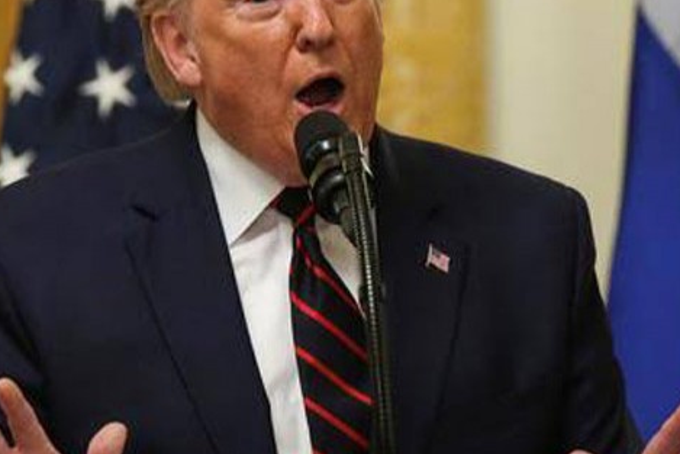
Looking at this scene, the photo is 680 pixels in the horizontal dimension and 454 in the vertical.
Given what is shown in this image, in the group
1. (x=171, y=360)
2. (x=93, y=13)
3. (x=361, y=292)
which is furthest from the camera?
(x=93, y=13)

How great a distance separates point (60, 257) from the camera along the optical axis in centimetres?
597

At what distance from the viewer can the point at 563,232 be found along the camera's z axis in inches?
248

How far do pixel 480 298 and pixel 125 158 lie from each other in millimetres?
563

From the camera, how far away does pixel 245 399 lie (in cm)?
569

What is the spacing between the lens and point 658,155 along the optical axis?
824 centimetres

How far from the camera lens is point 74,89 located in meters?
8.76

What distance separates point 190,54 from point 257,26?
292 millimetres

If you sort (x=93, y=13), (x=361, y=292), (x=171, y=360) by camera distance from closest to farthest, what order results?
1. (x=361, y=292)
2. (x=171, y=360)
3. (x=93, y=13)

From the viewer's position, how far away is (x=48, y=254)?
5977 mm

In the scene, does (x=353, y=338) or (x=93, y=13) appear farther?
(x=93, y=13)

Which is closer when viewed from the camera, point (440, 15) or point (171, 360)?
point (171, 360)

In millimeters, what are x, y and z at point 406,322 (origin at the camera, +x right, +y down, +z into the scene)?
(87, 126, 5953)

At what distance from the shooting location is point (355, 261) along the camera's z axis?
6.05 m

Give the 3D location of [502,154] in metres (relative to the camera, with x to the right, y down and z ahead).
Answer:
(0.33, -0.15, 9.28)

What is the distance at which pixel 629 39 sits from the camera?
9.32 metres

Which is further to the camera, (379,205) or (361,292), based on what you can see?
(379,205)

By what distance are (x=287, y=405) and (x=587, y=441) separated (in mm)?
440

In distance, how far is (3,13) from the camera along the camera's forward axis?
29.4 feet

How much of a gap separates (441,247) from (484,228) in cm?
11

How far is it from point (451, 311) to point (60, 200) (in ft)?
1.85

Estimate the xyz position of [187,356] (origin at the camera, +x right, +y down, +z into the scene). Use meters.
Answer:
(-0.19, 0.16, 5.74)

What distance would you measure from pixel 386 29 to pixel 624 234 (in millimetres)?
924
